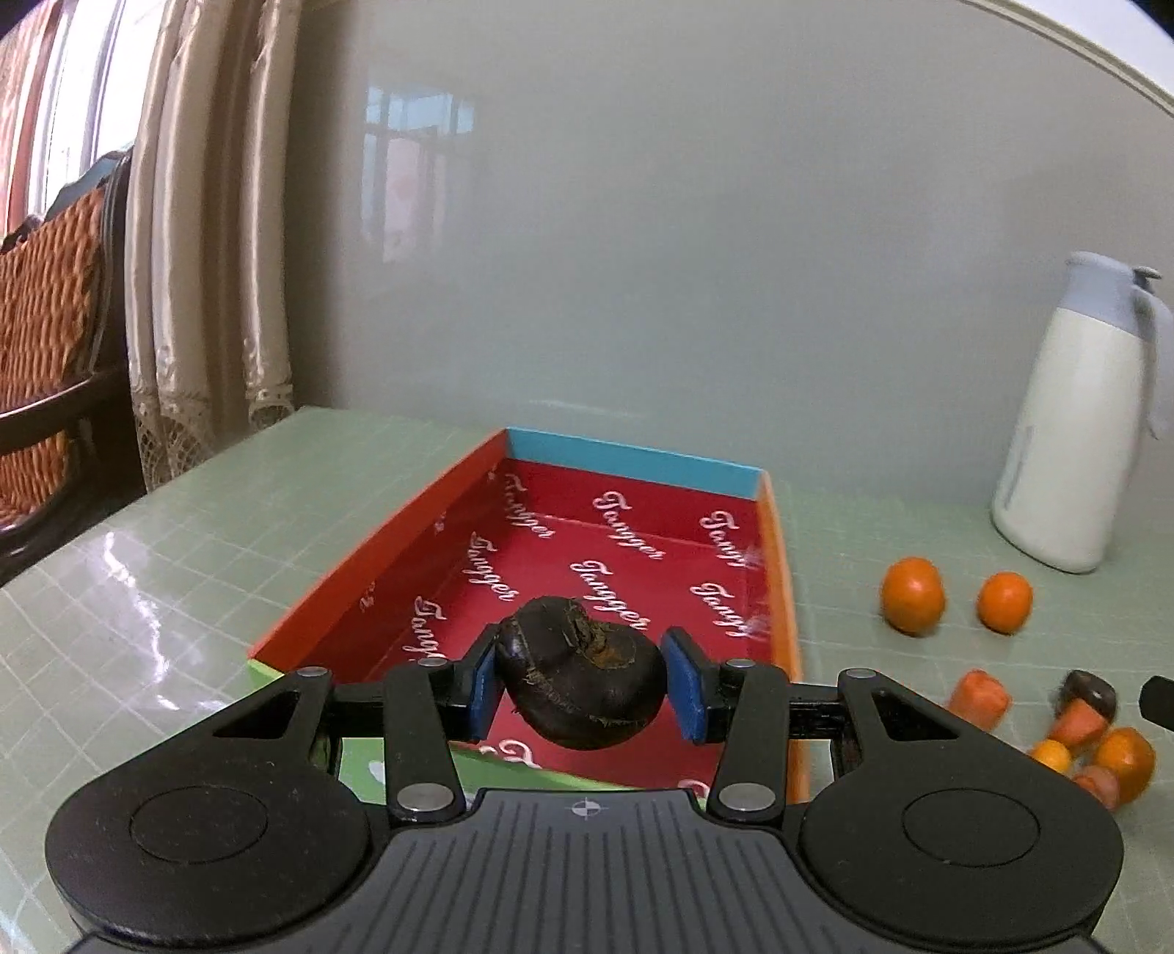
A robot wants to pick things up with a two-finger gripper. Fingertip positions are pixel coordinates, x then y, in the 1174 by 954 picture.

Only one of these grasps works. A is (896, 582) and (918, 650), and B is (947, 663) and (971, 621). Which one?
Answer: A

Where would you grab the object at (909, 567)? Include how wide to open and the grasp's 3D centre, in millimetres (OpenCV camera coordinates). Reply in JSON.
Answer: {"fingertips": [[864, 596], [945, 616]], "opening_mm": 54, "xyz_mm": [181, 57, 271]}

